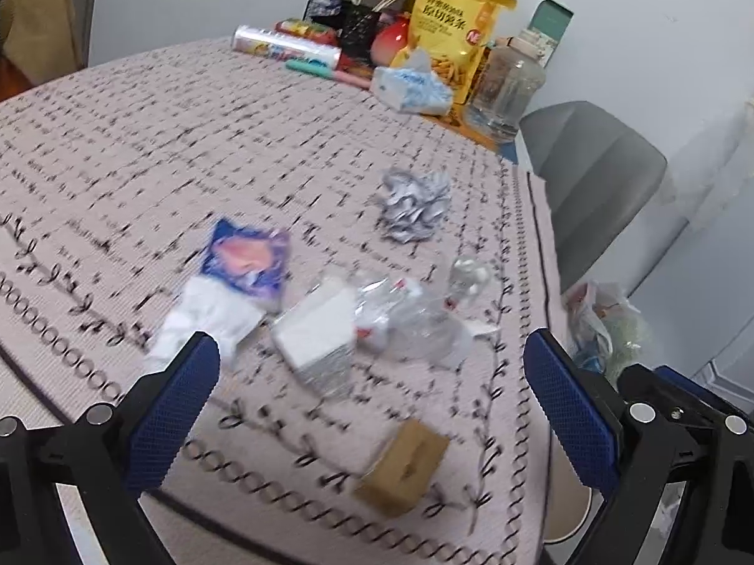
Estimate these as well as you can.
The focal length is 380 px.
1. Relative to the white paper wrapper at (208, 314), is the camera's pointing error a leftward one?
no
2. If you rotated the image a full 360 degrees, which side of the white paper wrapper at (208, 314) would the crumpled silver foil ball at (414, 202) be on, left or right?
right
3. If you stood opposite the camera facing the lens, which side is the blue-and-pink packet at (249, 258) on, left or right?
right
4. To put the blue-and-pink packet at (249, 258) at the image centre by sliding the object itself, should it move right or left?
right
